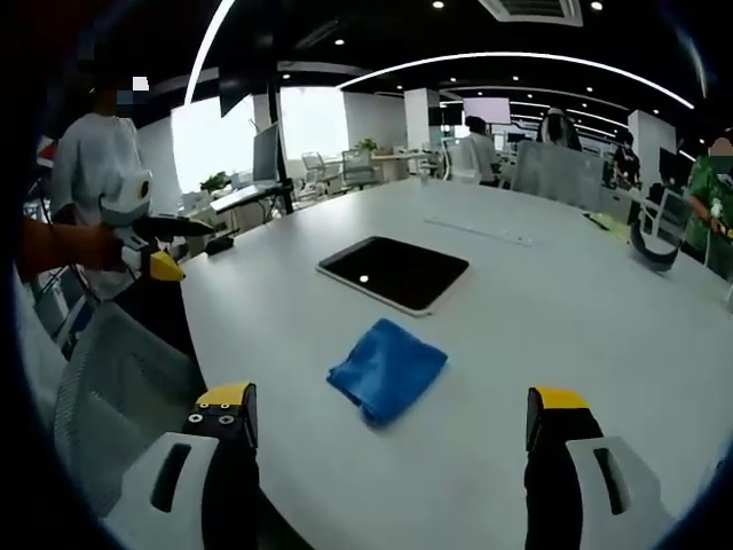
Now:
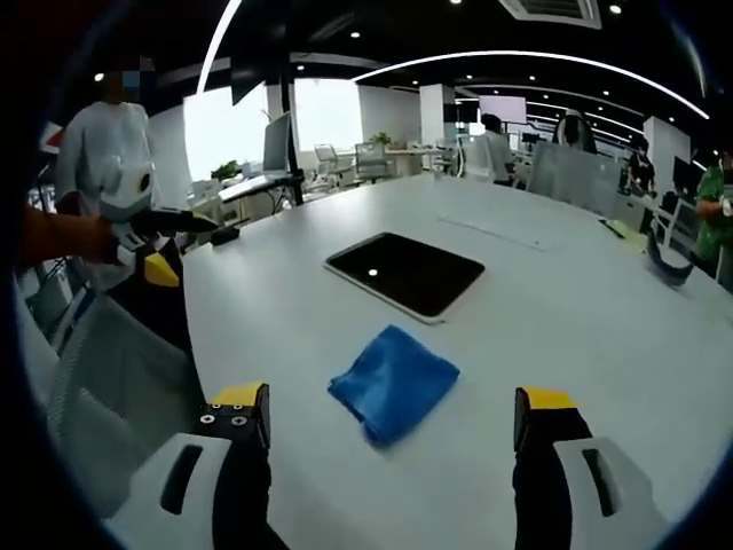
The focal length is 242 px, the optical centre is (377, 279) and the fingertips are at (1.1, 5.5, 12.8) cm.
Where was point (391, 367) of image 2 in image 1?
[384, 356]
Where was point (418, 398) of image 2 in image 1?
[411, 382]
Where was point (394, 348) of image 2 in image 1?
[387, 339]
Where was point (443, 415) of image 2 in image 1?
[435, 397]
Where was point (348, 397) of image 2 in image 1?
[346, 384]
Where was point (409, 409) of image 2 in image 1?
[403, 392]
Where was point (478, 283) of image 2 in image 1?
[462, 279]
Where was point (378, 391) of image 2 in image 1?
[373, 378]
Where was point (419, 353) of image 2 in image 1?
[411, 343]
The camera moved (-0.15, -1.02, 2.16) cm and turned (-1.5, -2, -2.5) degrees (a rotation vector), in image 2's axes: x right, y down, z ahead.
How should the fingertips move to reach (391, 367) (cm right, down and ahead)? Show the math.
Same point in image 1: (384, 356)
Lens distortion: too large to triangulate
Depth ≈ 20.7 cm
Right of the camera ≈ 1.2 cm
Down from the camera ≈ 7.9 cm
Offset = (right, down, depth) - fingertips = (1.2, 7.9, 20.7) - (1.1, 5.5, 12.8) = (0.1, 2.4, 7.9) cm
Between the fingers? no
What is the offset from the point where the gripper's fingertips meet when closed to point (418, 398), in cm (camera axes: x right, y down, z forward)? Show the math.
Same point in image 1: (411, 382)
Lens distortion: too large to triangulate
Depth ≈ 18.4 cm
Right of the camera ≈ 3.4 cm
Down from the camera ≈ 10.0 cm
Offset = (right, down, depth) - fingertips = (3.4, 10.0, 18.4) - (1.1, 5.5, 12.8) = (2.3, 4.5, 5.6) cm
Between the fingers? no
